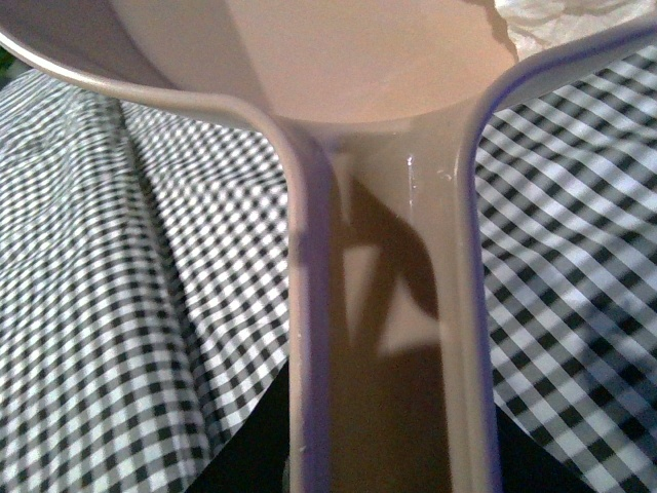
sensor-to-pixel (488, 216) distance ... 12.9 inches
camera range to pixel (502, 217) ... 12.7 inches
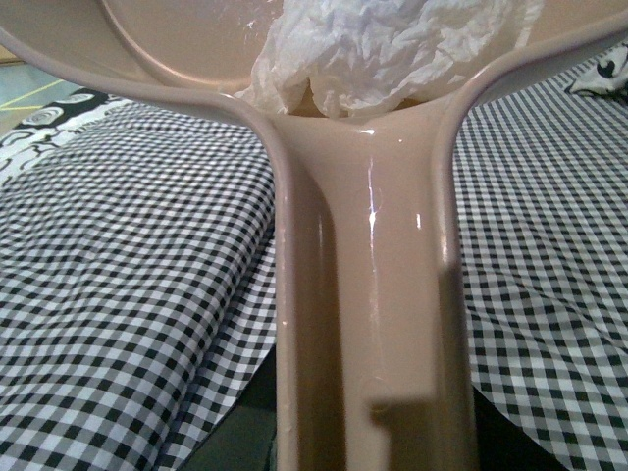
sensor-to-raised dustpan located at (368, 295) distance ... 3.2 inches
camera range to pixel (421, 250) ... 3.0 inches
